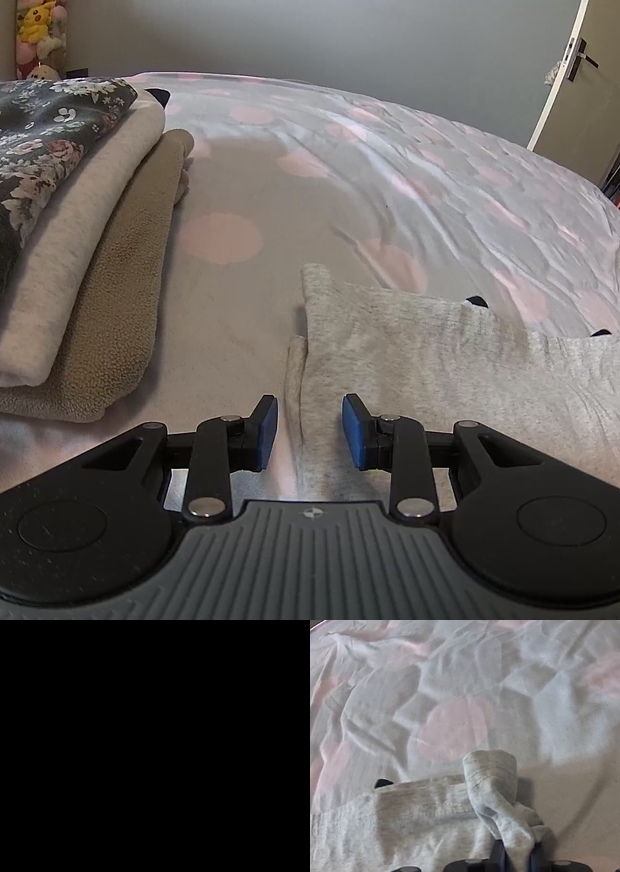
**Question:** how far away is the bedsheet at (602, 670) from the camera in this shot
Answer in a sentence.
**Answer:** I'd estimate 22.2 centimetres.

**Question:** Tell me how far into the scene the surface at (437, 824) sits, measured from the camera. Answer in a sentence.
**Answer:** That's 16.7 centimetres.

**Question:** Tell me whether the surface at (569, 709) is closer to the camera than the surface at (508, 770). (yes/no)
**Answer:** No

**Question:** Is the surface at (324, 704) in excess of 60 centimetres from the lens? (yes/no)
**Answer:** No

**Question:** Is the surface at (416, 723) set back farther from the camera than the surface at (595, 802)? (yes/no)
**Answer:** Yes

